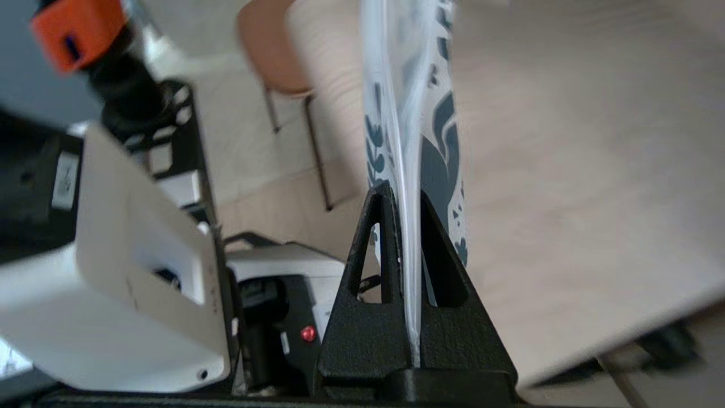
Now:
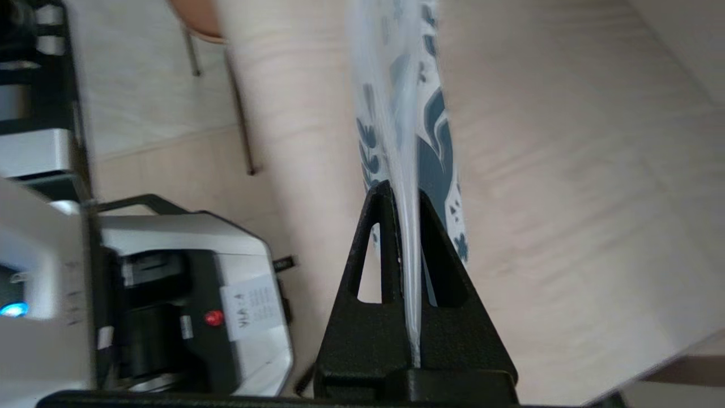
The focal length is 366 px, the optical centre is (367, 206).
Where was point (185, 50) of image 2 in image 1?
[266, 112]
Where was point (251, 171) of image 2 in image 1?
[328, 207]
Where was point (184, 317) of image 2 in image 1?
[284, 334]
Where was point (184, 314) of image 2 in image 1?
[283, 331]
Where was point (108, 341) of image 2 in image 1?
[237, 329]
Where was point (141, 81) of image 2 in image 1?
[234, 142]
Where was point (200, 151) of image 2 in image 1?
[284, 194]
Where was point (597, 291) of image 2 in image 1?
[634, 230]
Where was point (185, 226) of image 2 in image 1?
[278, 255]
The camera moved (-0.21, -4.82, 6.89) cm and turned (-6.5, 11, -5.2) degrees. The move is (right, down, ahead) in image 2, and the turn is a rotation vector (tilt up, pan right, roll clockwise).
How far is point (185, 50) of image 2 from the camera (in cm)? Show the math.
In image 1: (266, 112)
Lens distortion: small
Without the rotation = (266, 112) rotated by (6.5, -11, 5.2) degrees = (192, 44)
Parallax in x = 192 - 185 = 7 px, too small to triangulate
Depth ≈ 123.3 cm
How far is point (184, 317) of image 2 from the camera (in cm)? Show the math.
In image 1: (284, 334)
Lens distortion: small
Without the rotation = (284, 334) rotated by (6.5, -11, 5.2) degrees = (200, 284)
Parallax in y = 284 - 317 = -33 px
Pixels from centre = 284 - 206 = 78 px
Depth = (focal length · move down - pixels from centre · move ahead) / parallax = (366 · (-4.82) - 78 · 6.89) / (-33) = (-1764.12 - 537.42) / (-33) = -2301.54 / (-33) = 69.7 cm
